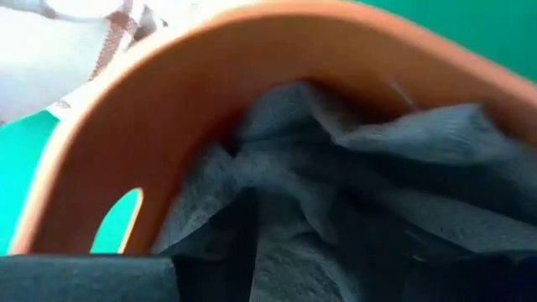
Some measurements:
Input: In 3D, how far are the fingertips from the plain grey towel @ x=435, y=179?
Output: 2.0 inches
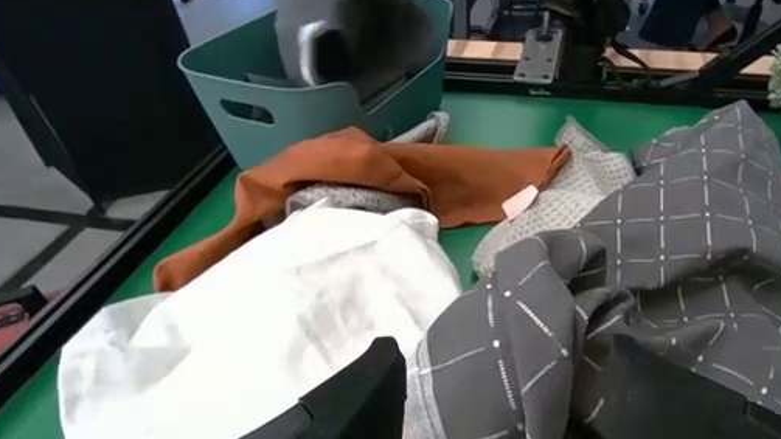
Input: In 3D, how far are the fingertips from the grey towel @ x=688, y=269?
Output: 10.8 inches
